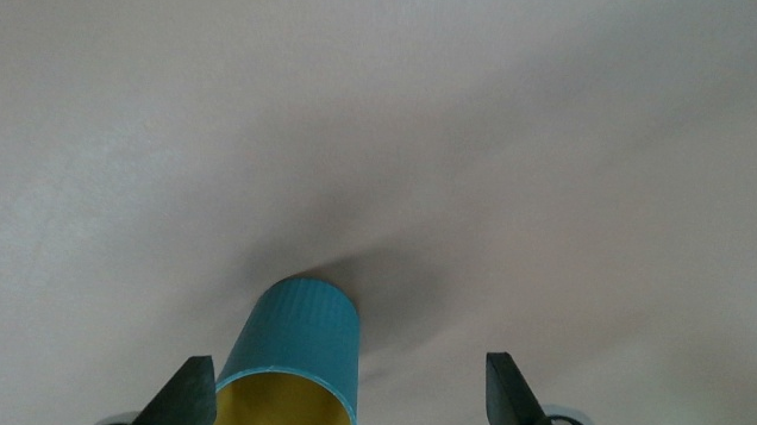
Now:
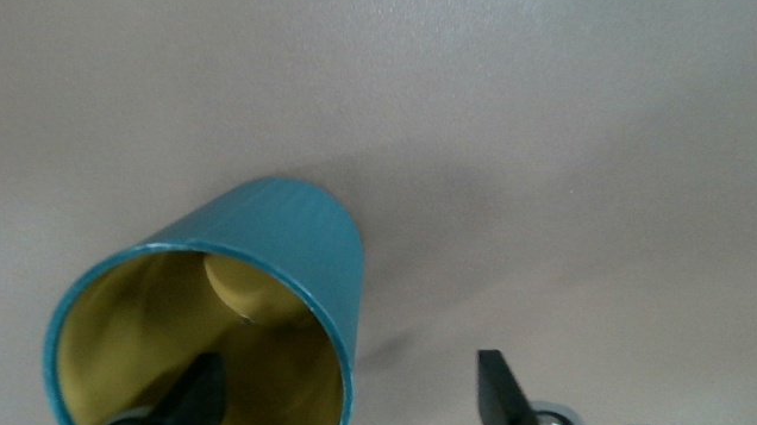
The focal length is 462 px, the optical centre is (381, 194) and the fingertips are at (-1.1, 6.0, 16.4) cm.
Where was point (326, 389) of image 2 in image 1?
[342, 417]
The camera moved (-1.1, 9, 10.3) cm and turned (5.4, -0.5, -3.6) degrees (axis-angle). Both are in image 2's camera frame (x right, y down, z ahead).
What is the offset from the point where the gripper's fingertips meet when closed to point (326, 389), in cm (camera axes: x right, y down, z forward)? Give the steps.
Same point in image 1: (342, 417)
Lens distortion: small
Without the rotation = (342, 417) rotated by (-5.4, 0.5, 3.6) degrees = (328, 470)
Disparity in y = 470 - 389 = 81 px
Pixels from centre = 470 - 194 = 276 px
Depth = (focal length * move down - pixels from centre * move ahead) / disparity = (462 * 9 - 276 * 10.3) / 81 = (4158 - 2842.8) / 81 = 1315.2 / 81 = 16.2 cm
Right of the camera = (x - centre x) * depth / focal length = (326 - 381) * 16.2 / 462 = -1.9 cm
Down from the camera = (y - centre y) * depth / focal length = (389 - 194) * 16.2 / 462 = 6.8 cm
From the fingertips = (right, down, depth) - fingertips = (-1.9, 6.8, 16.2) - (-1.1, 6.0, 16.4) = (-0.8, 0.8, -0.2) cm
Is that point where the fingertips would close? yes
